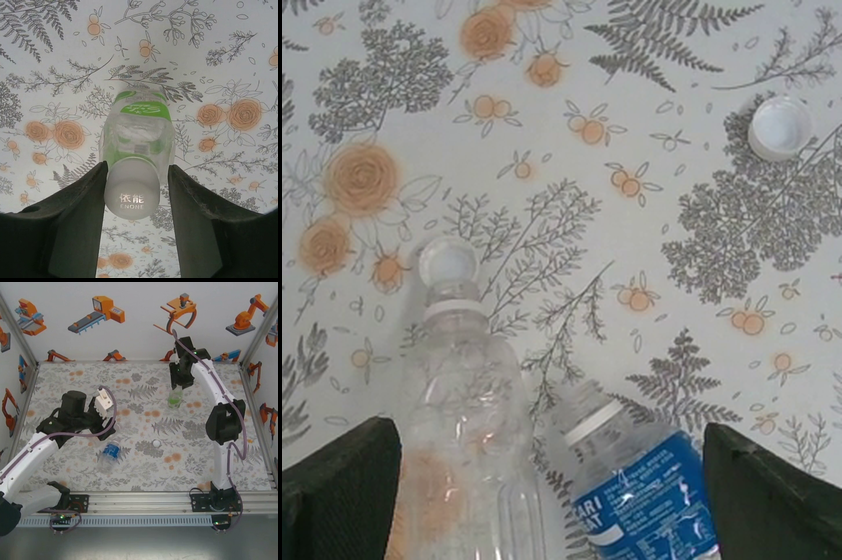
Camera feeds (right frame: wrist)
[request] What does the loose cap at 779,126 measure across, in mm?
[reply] 33
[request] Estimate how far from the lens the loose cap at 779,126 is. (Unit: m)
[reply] 0.332
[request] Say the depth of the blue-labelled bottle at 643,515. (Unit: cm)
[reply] 26.2
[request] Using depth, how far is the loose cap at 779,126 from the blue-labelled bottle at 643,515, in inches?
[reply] 8.5
